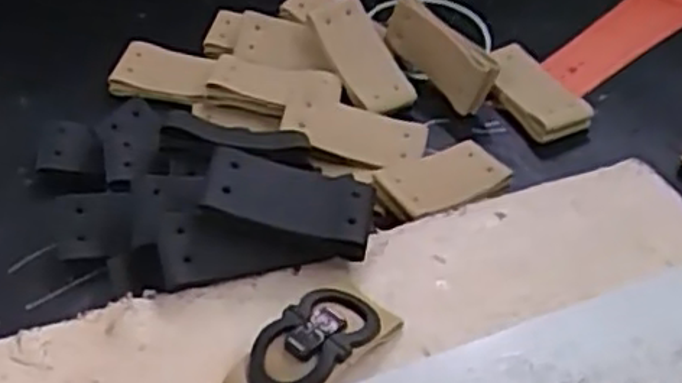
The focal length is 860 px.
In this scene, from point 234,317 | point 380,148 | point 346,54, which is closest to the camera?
point 234,317

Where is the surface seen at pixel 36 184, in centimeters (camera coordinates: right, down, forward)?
(-13.5, -0.3, 37.9)

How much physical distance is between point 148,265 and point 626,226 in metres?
0.184

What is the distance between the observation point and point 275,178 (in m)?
0.310

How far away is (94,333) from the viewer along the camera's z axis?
28.9 centimetres

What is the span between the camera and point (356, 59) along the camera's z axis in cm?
41.5

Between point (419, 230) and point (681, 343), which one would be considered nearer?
point (681, 343)

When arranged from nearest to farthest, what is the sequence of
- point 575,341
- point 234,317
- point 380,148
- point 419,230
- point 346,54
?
point 575,341 < point 234,317 < point 419,230 < point 380,148 < point 346,54

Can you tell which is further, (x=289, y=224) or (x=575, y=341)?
(x=289, y=224)

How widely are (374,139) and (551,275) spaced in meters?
0.104

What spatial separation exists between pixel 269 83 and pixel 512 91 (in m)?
0.118

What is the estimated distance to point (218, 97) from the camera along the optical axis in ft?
1.302

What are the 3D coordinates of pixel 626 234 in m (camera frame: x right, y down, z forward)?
(0.109, 0.017, 0.334)

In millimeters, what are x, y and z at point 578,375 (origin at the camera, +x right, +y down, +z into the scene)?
(70, 54, 258)

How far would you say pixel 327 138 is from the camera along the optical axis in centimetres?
37.9

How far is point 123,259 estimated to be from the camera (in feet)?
1.053

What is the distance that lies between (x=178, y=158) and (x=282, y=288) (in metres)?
0.071

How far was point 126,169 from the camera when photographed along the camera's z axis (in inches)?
13.67

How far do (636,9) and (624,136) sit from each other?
11.5 cm

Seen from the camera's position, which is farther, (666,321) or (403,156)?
(403,156)

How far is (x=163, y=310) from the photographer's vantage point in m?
0.296

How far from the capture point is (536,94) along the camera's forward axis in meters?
0.414

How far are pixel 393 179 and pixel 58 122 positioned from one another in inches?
6.04
